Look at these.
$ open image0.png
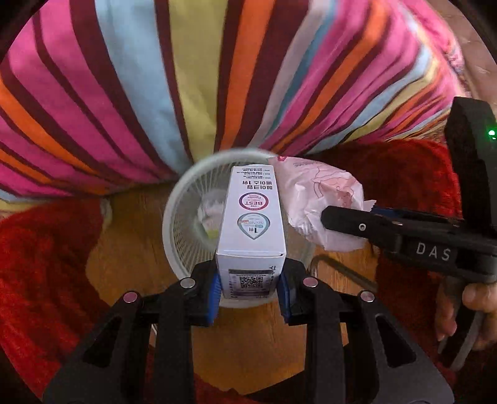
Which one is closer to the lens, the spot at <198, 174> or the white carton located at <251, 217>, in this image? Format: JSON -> {"answer": "white carton located at <251, 217>"}
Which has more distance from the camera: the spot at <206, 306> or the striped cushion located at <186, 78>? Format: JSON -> {"answer": "striped cushion located at <186, 78>"}
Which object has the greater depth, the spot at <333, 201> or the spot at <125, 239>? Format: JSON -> {"answer": "spot at <125, 239>"}
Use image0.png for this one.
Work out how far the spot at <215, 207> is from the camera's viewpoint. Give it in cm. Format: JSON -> {"answer_cm": 42.6}
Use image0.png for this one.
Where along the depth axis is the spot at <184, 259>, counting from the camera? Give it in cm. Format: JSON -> {"answer_cm": 28.5}
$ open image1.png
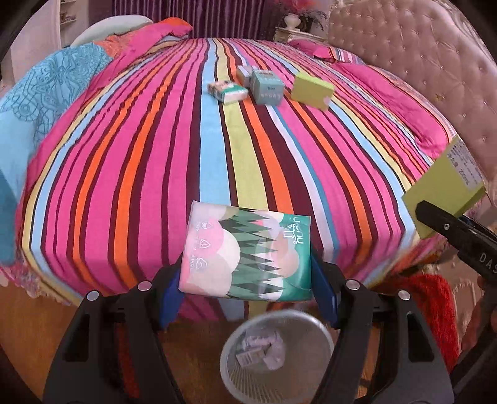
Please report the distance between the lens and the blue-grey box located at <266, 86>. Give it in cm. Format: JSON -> {"answer_cm": 28.5}
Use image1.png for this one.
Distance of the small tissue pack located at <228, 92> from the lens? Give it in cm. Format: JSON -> {"answer_cm": 29.2}
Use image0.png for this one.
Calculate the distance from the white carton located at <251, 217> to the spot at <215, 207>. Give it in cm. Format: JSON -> {"answer_cm": 34.2}
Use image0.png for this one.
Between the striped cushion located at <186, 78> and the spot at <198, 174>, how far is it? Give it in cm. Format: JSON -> {"answer_cm": 17.3}
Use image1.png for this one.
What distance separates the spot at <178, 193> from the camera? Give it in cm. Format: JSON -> {"answer_cm": 18.9}
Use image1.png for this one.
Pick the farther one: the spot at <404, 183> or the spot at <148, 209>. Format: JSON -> {"answer": "spot at <404, 183>"}
